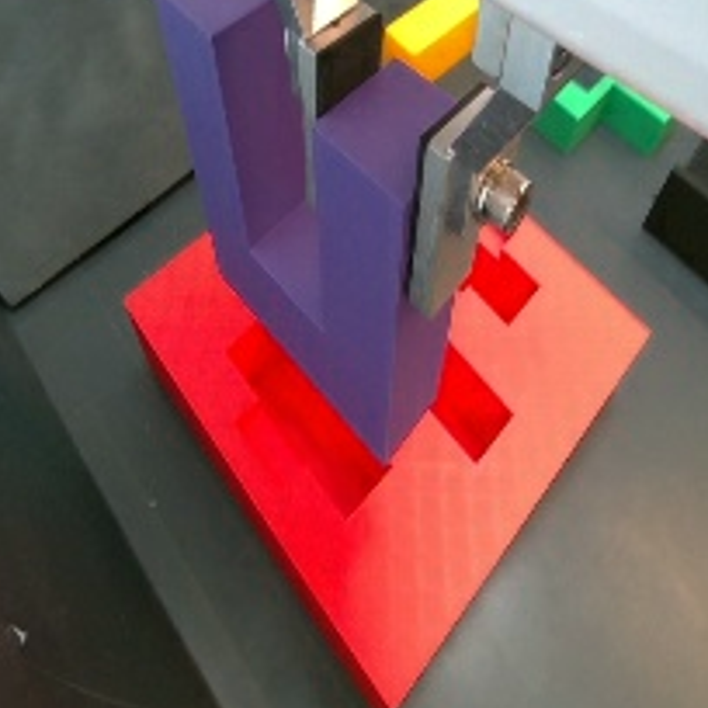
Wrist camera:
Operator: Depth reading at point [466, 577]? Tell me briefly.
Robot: Estimated at 10.6 inches.
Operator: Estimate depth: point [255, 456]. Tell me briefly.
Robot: Approximately 11.5 inches.
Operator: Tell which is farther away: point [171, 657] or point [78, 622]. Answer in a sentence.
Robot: That would be point [171, 657].
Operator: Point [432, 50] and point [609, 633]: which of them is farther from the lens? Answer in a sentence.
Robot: Point [432, 50] is further.
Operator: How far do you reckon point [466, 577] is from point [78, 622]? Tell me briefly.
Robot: Roughly 7.0 inches in a straight line.
